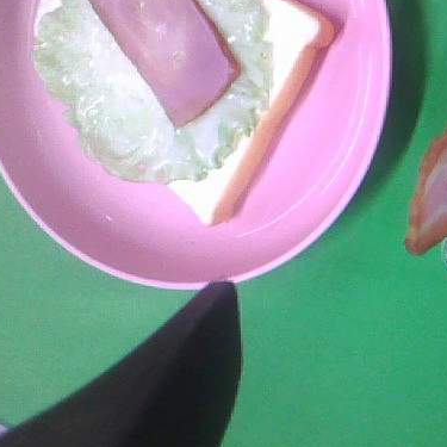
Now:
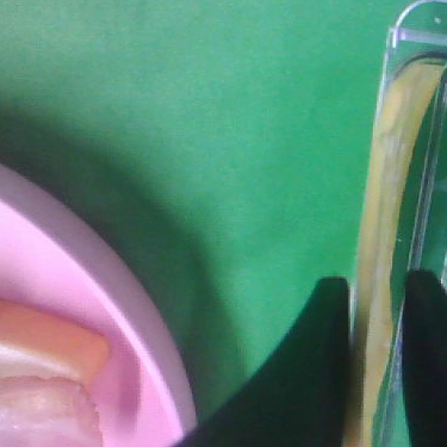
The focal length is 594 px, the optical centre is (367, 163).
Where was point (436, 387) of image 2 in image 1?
on the gripper
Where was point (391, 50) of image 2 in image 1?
out of view
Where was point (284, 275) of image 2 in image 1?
out of view
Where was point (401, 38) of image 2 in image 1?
out of view
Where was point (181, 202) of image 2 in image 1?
out of view
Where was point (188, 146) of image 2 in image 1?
out of view
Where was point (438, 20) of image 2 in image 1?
out of view
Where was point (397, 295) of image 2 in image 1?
out of view
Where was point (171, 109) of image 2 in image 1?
out of view
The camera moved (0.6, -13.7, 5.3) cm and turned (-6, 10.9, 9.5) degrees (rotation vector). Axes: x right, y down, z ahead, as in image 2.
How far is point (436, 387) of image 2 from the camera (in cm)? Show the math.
In image 1: it moves with the camera, so can't triangulate
Estimated depth ≈ 8.2 cm
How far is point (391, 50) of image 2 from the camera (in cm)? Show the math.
In image 1: out of view, so can't triangulate
Estimated depth ≈ 17.6 cm
